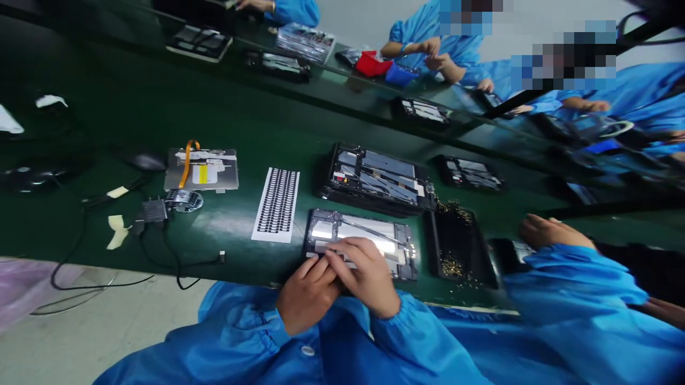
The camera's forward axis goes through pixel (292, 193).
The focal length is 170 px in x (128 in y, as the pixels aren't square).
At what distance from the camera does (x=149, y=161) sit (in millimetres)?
324

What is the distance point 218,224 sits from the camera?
1.045ft

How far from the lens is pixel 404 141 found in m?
0.65

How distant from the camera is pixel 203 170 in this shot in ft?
1.17

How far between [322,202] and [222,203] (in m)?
0.21

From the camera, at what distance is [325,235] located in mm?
342

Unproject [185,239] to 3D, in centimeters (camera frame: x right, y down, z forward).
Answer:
(-18.7, 10.6, 29.5)

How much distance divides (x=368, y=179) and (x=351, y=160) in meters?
0.07

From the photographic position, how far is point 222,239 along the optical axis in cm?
30.7

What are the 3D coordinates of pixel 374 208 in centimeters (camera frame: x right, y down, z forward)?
(19.1, 4.6, 38.9)

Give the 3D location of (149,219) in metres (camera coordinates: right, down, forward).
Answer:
(-0.234, 0.056, 0.278)

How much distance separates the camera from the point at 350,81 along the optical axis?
787mm

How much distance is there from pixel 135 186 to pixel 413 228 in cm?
62.2

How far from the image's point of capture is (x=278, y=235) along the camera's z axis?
32.8cm

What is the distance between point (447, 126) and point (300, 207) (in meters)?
0.86

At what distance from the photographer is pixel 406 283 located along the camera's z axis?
34.1 cm

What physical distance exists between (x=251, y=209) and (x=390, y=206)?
0.30 m

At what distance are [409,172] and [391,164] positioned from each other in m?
0.05
